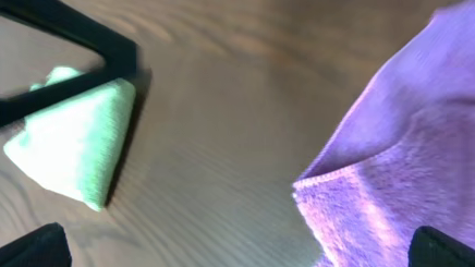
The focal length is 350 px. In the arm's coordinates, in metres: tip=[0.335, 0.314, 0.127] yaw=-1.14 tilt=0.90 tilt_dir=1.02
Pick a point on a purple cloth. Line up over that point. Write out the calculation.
Purple cloth: pixel (453, 153)
Spot straight below the gripper: (345, 241)
Offset right in the image ~ 0.048 m
Offset up in the image ~ 0.041 m
Image right, in the arm's axes = (cos(yaw), sin(yaw)) = (cos(-1.14), sin(-1.14)) = (0.418, -0.909)
Image up, in the arm's axes = (-sin(yaw), cos(yaw)) = (0.909, 0.418)
Move = offset right * image right + offset up * image up = 0.048 * (0.418, -0.909) + 0.041 * (0.909, 0.418) = (0.057, -0.026) m
Target = tip + move = (0.335, 0.314) + (0.057, -0.026) = (0.392, 0.288) m
Length of the move = sqrt(0.057**2 + (-0.026)**2) = 0.063 m
Lined up already (within 0.02 m)? 0.063 >= 0.02, so no
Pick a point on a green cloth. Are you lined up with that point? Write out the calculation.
Green cloth: pixel (64, 150)
Spot straight below the gripper: (345, 241)
Offset right in the image ~ -0.263 m
Offset up in the image ~ 0.075 m
Image right, in the arm's axes = (cos(yaw), sin(yaw)) = (cos(-1.14), sin(-1.14)) = (0.418, -0.909)
Image up, in the arm's axes = (-sin(yaw), cos(yaw)) = (0.909, 0.418)
Move = offset right * image right + offset up * image up = -0.263 * (0.418, -0.909) + 0.075 * (0.909, 0.418) = (-0.042, 0.270) m
Target = tip + move = (0.335, 0.314) + (-0.042, 0.270) = (0.293, 0.584) m
Length of the move = sqrt((-0.042)**2 + 0.270**2) = 0.273 m
Lined up (within 0.02 m)? 0.273 >= 0.02, so no
